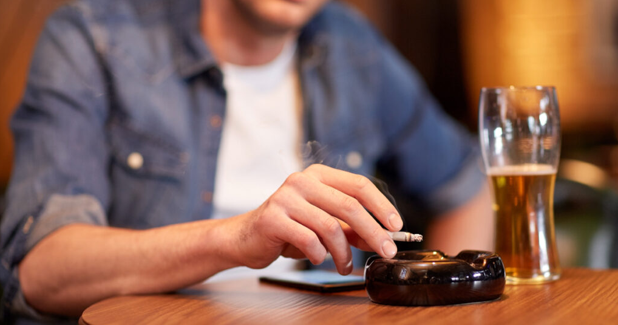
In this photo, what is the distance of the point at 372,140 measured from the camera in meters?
1.55

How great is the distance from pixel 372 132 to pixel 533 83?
1.97 m

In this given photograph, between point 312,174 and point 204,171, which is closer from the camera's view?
point 312,174

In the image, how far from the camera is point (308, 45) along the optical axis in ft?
5.00

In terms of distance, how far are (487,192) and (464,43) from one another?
1.91 m

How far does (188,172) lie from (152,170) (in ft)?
0.24

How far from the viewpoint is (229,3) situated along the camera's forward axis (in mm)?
1362

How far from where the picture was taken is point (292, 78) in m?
1.49

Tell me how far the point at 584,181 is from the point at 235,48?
0.79m

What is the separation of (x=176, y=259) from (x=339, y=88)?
32.6 inches

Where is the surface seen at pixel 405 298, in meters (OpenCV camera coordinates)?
(0.10, 0.14, 0.63)

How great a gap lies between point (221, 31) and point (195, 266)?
29.9 inches

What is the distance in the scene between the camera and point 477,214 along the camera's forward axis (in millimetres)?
1605

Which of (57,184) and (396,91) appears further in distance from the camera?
(396,91)

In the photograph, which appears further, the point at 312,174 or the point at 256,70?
the point at 256,70

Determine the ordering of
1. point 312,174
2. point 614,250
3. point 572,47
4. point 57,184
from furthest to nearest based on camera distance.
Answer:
point 572,47, point 614,250, point 57,184, point 312,174

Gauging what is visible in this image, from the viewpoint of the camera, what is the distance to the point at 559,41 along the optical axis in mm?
3196

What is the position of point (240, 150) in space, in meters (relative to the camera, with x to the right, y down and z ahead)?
(-0.15, -0.03, 1.37)

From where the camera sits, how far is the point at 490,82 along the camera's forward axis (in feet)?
10.8

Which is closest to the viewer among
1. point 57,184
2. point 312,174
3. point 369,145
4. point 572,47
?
point 312,174

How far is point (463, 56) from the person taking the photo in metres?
3.42

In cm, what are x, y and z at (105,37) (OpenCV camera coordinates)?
(-41, -25, 129)

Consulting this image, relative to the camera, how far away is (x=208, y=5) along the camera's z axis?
142cm
